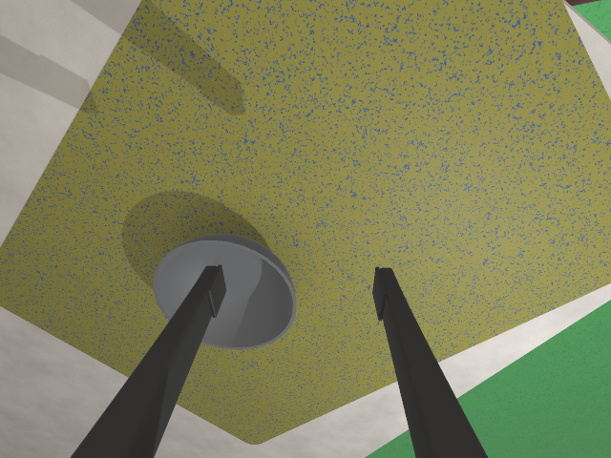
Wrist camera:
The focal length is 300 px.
closest between point 8,238 and point 314,71:
point 314,71
lens-to-point 158,283 distance:
263 millimetres
point 21,30 or point 28,277 in front:
point 21,30
the bowl at 247,283 vs point 200,35 farther:
the bowl at 247,283
range to point 88,425:
490 millimetres
